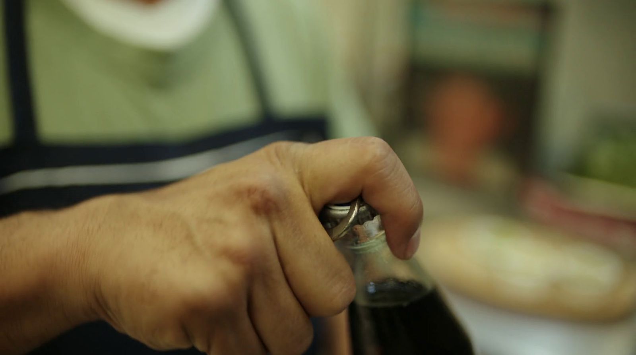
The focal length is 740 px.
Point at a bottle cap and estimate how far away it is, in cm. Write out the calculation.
Pixel: (351, 221)
Endpoints: (319, 218), (381, 223)
Size in pixels = √((381 - 319)² + (223 - 218)²) = 62 px
Actual size ≈ 3.1 cm
Distance from the camera = focal length × actual size / size in pixels = 740 × 3.1 / 62 = 37.0 cm
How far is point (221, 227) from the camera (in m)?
0.37
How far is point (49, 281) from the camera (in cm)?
38.0
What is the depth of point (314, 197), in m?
0.37
